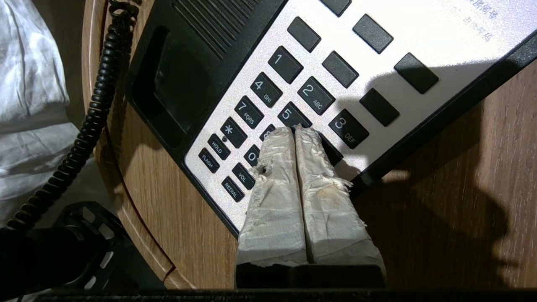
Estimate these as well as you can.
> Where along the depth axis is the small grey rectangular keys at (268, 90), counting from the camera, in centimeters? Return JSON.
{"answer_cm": 13.6}
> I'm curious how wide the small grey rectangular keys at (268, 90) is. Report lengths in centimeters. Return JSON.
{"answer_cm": 1.1}
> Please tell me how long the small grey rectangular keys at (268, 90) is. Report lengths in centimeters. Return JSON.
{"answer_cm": 1.6}
